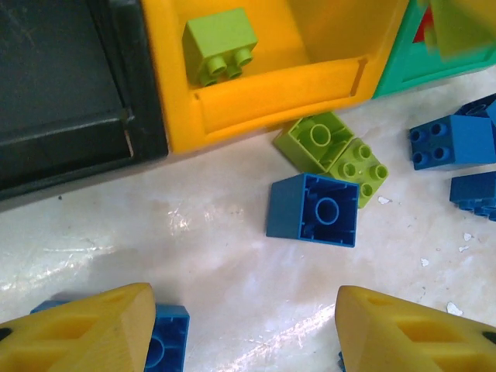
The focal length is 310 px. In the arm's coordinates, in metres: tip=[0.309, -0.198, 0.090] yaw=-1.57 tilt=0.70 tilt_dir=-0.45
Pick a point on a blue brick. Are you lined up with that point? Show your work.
Blue brick: pixel (312, 208)
Where the gripper would land if it went straight down: (195, 273)
Gap right in the picture ≈ 0.048 m
Gap up in the picture ≈ 0.033 m
Picture right, in the arm's axes = (cos(yaw), sin(yaw)) = (cos(-1.57), sin(-1.57)) = (0.001, -1.000)
Picture up, in the arm's axes = (-sin(yaw), cos(yaw)) = (1.000, 0.001)
Move = gap right × picture right + gap up × picture up = 0.048 × (0.001, -1.000) + 0.033 × (1.000, 0.001) = (0.033, -0.048) m
New position = tip + move = (0.309, -0.198) + (0.033, -0.048) = (0.342, -0.246) m
Distance to move = √(0.033² + (-0.048)²) = 0.058 m
Lined up (within 0.02 m)? 0.058 ≥ 0.02, so no
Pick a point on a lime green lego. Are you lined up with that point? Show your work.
Lime green lego: pixel (318, 139)
Where the gripper would land if it went straight down: (195, 273)
Gap right in the picture ≈ 0.066 m
Gap up in the picture ≈ 0.077 m
Picture right, in the arm's axes = (cos(yaw), sin(yaw)) = (cos(-1.57), sin(-1.57)) = (0.001, -1.000)
Picture up, in the arm's axes = (-sin(yaw), cos(yaw)) = (1.000, 0.001)
Move = gap right × picture right + gap up × picture up = 0.066 × (0.001, -1.000) + 0.077 × (1.000, 0.001) = (0.077, -0.066) m
New position = tip + move = (0.309, -0.198) + (0.077, -0.066) = (0.386, -0.264) m
Distance to move = √(0.077² + (-0.066)²) = 0.101 m
Lined up (within 0.02 m)? 0.101 ≥ 0.02, so no
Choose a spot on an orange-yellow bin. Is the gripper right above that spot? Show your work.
Orange-yellow bin: pixel (321, 53)
Where the gripper would land if it went straight down: (195, 273)
Gap right in the picture ≈ 0.069 m
Gap up in the picture ≈ 0.132 m
Picture right, in the arm's axes = (cos(yaw), sin(yaw)) = (cos(-1.57), sin(-1.57)) = (0.001, -1.000)
Picture up, in the arm's axes = (-sin(yaw), cos(yaw)) = (1.000, 0.001)
Move = gap right × picture right + gap up × picture up = 0.069 × (0.001, -1.000) + 0.132 × (1.000, 0.001) = (0.132, -0.069) m
New position = tip + move = (0.309, -0.198) + (0.132, -0.069) = (0.441, -0.267) m
Distance to move = √(0.132² + (-0.069)²) = 0.149 m
Lined up (within 0.02 m)? 0.149 ≥ 0.02, so no
